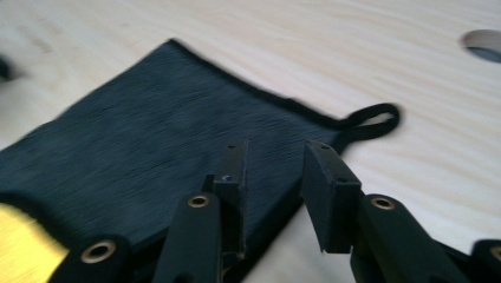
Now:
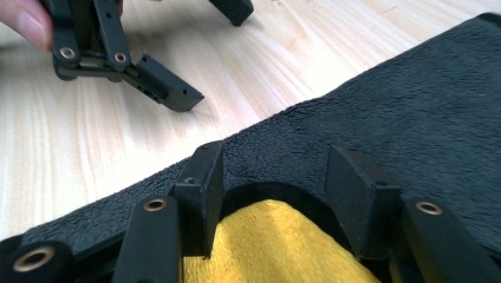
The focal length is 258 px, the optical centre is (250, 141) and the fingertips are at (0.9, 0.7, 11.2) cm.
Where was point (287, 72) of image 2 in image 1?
[40, 110]
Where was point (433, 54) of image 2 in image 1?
[134, 73]
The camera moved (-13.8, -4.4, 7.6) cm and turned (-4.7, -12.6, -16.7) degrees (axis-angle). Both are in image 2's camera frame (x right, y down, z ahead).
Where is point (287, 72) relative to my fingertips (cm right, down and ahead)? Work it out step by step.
Same point in image 1: (40, 110)
Lens distortion: small
Without the rotation = (40, 110) rotated by (4.7, 12.6, 16.7) degrees = (135, 49)
Shift in x = 135 - 287 = -152 px
Pixels from centre = 135 - 250 = -115 px
Depth = (focal length × move right - pixels from centre × move ahead) / shift = (258 × (-13.8) - (-115) × 7.6) / (-152) = (-3560.4 - (-874)) / (-152) = -2686.4 / (-152) = 17.7 cm
Right of the camera = (x - centre x) × depth / focal length = (287 - 250) × 17.7 / 258 = 2.5 cm
Down from the camera = (y - centre y) × depth / focal length = (72 - 141) × 17.7 / 258 = -4.7 cm
Offset = (right, down, depth) - fingertips = (2.5, -4.7, 17.7) - (0.9, 0.7, 11.2) = (1.6, -5.4, 6.5) cm
Between the fingers? no
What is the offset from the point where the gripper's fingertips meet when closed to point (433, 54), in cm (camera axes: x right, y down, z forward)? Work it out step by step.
Same point in image 1: (134, 73)
Lens distortion: small
Without the rotation = (134, 73) rotated by (4.7, 12.6, 16.7) degrees = (220, 33)
Shift in x = 220 - 433 = -213 px
Pixels from centre = 220 - 250 = -30 px
Depth = (focal length × move right - pixels from centre × move ahead) / shift = (258 × (-13.8) - (-30) × 7.6) / (-213) = (-3560.4 - (-228)) / (-213) = -3332.4 / (-213) = 15.6 cm
Right of the camera = (x - centre x) × depth / focal length = (433 - 250) × 15.6 / 258 = 11.1 cm
Down from the camera = (y - centre y) × depth / focal length = (54 - 141) × 15.6 / 258 = -5.3 cm
Offset = (right, down, depth) - fingertips = (11.1, -5.3, 15.6) - (0.9, 0.7, 11.2) = (10.2, -6.0, 4.4) cm
Between the fingers? no
